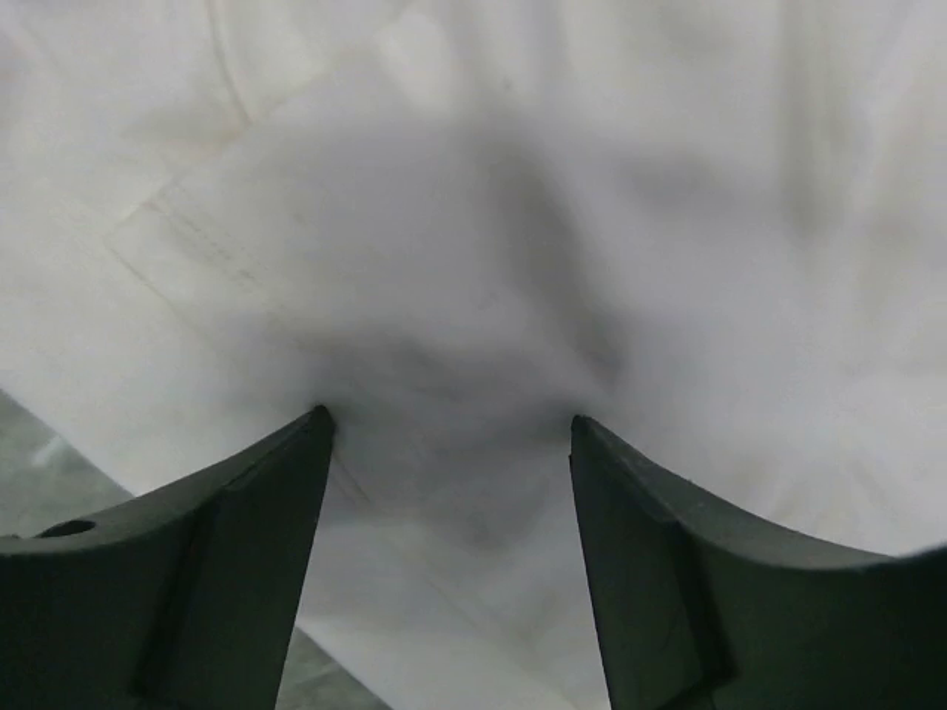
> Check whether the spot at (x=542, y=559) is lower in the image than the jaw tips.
yes
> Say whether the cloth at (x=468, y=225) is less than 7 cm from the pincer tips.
yes
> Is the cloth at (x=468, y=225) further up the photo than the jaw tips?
yes
